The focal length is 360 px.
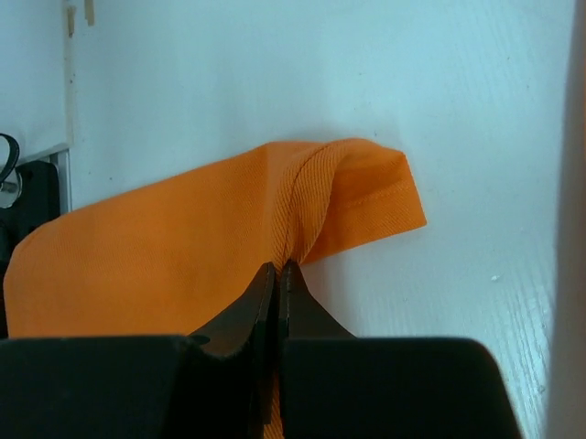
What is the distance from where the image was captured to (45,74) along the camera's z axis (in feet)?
0.865

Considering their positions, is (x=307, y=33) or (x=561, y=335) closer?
(x=561, y=335)

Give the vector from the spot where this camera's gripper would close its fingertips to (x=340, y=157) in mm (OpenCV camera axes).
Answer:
(24, -46, 1)

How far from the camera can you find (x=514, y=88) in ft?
0.544

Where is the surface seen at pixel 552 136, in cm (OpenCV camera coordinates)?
(11.4, -3.8, 15.9)

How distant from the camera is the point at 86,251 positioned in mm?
216

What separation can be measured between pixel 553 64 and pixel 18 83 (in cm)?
34.3

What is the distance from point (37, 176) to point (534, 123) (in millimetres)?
299

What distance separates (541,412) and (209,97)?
0.230 meters

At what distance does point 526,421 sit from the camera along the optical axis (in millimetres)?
149

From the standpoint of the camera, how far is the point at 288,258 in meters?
0.141

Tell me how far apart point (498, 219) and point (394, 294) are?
0.058 m

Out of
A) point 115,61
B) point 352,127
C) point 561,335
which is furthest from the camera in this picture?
point 115,61

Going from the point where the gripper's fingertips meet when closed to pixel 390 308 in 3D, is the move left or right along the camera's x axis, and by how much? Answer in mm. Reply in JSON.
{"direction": "right", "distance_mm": 51}

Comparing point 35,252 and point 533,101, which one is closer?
point 533,101

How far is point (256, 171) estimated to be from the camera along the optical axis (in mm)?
191

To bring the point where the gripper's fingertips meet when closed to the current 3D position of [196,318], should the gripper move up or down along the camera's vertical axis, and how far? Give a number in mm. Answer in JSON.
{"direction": "down", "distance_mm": 32}

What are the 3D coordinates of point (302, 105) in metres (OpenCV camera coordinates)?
(0.004, -0.064, 0.200)

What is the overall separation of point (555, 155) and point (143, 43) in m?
0.250

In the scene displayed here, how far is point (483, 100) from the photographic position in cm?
16.9

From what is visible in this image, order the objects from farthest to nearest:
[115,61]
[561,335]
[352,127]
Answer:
[115,61]
[352,127]
[561,335]

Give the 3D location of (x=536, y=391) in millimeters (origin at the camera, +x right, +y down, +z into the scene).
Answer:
(101, 71, 150)

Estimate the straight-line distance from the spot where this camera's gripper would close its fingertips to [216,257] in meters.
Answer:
0.057

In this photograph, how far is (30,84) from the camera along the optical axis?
0.266 metres

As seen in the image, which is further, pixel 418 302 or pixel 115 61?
pixel 115 61

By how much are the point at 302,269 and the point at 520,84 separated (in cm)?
13.5

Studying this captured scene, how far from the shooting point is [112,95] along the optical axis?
0.805 ft
